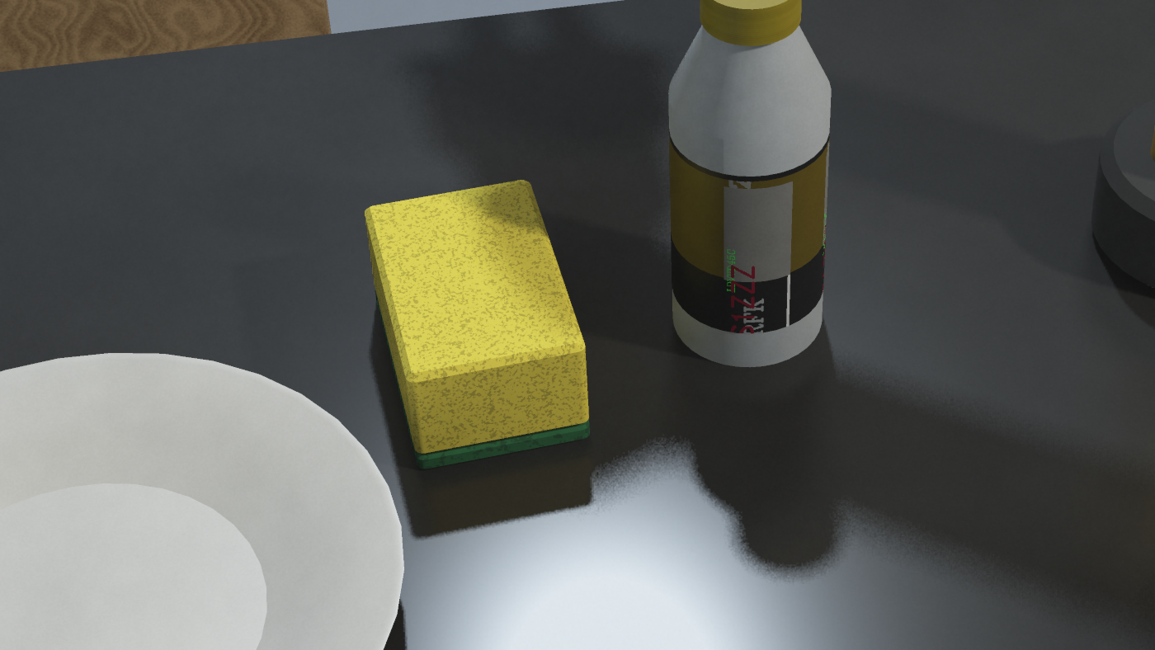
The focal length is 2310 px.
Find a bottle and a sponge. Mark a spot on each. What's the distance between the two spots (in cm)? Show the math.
Bottle: pixel (748, 185), depth ~ 69.8 cm
Sponge: pixel (478, 324), depth ~ 71.0 cm
Difference across the image ~ 9.2 cm
Depth difference = 71.0 - 69.8 = 1.2 cm
Straight-line distance = sqrt(difference across the image**2 + depth difference**2) = sqrt(9.2**2 + 1.2**2) = 9.3 cm
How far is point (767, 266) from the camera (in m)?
0.721
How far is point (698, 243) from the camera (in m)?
0.722
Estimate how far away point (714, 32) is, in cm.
67.8
